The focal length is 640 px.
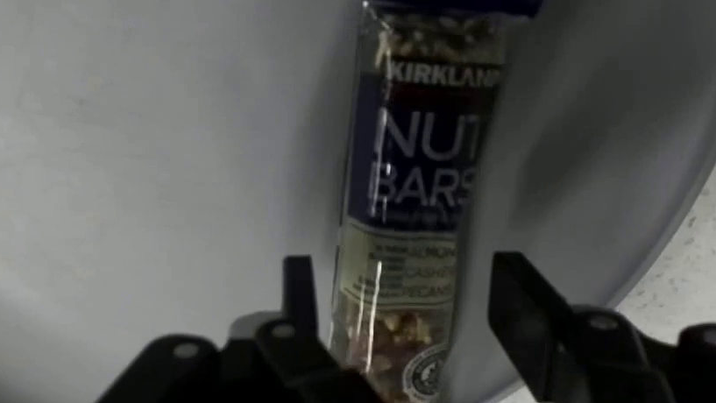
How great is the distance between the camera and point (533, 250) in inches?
8.16

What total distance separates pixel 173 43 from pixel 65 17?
0.090 ft

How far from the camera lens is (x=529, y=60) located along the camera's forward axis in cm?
18.5

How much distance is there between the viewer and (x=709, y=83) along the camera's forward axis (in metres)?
0.19

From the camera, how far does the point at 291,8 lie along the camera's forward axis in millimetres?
166

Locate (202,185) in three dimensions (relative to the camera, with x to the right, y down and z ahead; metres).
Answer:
(-0.045, -0.005, 0.181)

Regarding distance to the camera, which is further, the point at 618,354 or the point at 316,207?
the point at 316,207

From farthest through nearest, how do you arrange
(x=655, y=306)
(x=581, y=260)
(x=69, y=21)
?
1. (x=655, y=306)
2. (x=581, y=260)
3. (x=69, y=21)

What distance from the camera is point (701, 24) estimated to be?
18.4cm

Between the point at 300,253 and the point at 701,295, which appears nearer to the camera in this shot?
the point at 300,253

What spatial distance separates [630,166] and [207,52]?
128 millimetres

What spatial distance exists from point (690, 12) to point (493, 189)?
0.07 meters

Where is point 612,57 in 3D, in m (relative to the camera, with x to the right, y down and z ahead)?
(0.070, -0.040, 0.188)

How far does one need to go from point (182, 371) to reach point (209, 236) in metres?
0.09

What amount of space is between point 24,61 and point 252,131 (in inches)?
2.43

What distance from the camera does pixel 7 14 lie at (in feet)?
0.50

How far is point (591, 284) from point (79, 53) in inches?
6.55

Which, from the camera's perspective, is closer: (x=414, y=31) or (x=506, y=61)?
(x=414, y=31)

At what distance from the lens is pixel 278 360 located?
111 millimetres

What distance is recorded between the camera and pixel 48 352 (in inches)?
7.45

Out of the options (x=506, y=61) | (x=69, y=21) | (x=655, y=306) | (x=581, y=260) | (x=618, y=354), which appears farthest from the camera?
(x=655, y=306)

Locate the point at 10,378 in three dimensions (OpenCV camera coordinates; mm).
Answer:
(-107, 55, 186)

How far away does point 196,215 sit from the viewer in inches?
7.24
